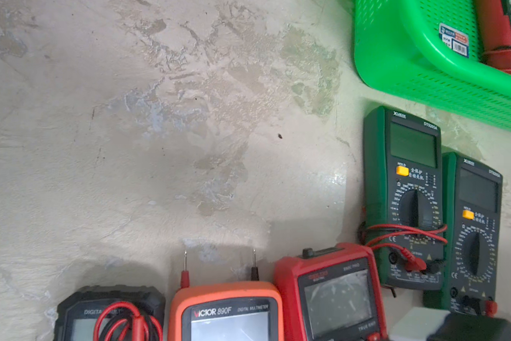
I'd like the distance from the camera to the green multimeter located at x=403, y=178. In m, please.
0.252 metres
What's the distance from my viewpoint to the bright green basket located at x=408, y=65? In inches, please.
9.0 inches
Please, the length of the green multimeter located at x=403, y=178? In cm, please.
16.2 centimetres
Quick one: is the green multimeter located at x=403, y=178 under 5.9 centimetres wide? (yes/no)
no
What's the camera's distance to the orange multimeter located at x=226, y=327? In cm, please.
17.5 centimetres
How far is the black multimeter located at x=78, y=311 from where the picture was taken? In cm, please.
16.4 centimetres
